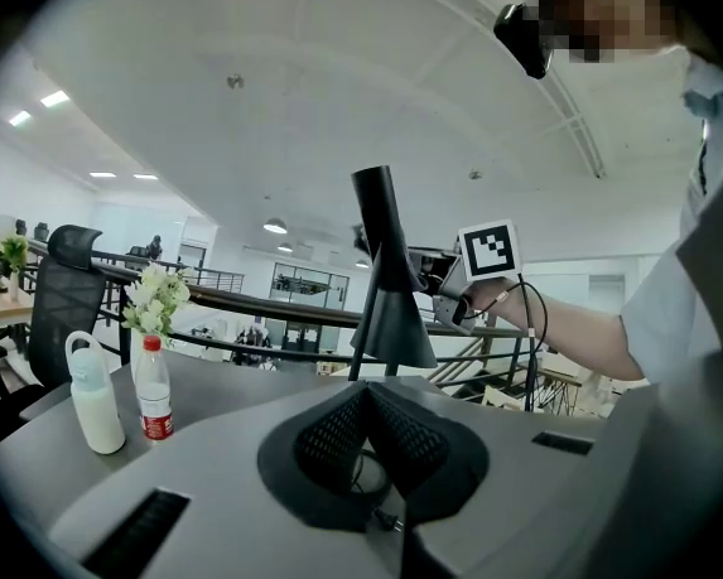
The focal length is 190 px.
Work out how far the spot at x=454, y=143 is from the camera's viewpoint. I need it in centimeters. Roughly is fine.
Approximately 217cm.

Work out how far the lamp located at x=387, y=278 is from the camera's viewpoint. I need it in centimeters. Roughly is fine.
Approximately 24cm.

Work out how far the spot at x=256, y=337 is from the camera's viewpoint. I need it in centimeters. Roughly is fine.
Approximately 595cm.

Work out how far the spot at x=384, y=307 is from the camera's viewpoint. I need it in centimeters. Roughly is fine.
Approximately 25cm.

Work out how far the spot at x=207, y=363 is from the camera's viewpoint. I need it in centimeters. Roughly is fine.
Approximately 59cm.

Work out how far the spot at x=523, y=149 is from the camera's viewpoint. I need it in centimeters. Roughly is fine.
Approximately 182cm.

